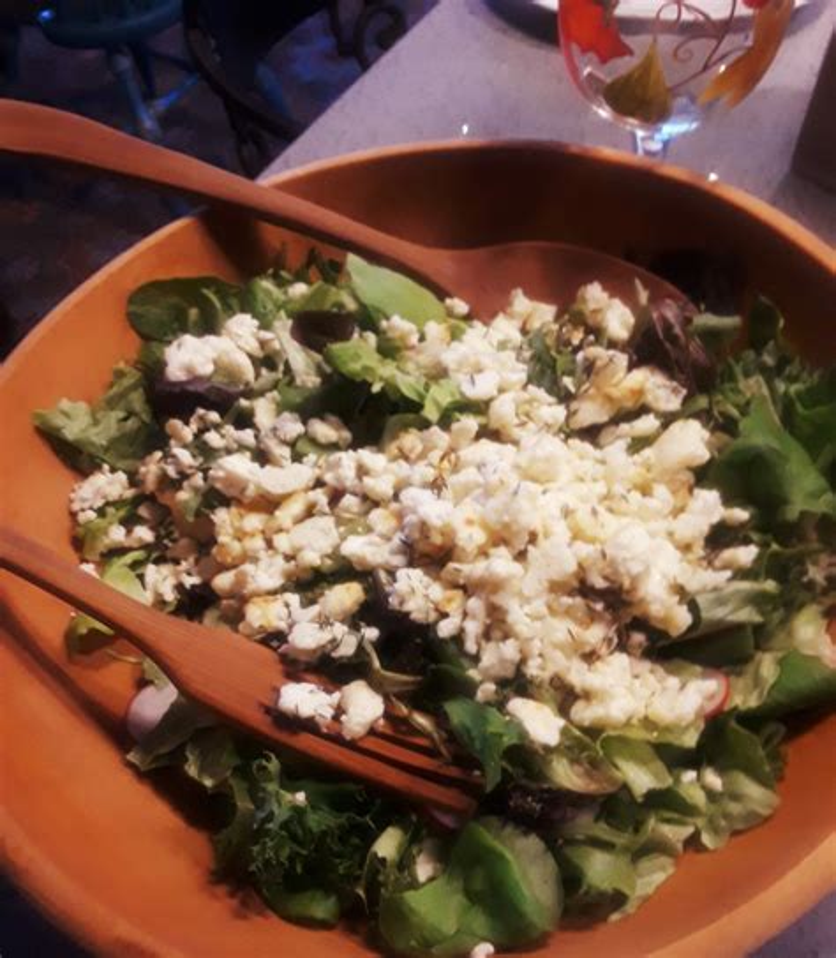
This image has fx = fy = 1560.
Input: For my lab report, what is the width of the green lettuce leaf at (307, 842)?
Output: Something like 2.0 inches.
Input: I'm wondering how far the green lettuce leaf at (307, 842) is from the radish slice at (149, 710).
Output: Just about 3.4 inches.
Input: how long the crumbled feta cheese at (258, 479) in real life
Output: Looks like 1.5 inches.
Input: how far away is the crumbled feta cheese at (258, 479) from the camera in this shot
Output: I'd estimate 23.0 inches.
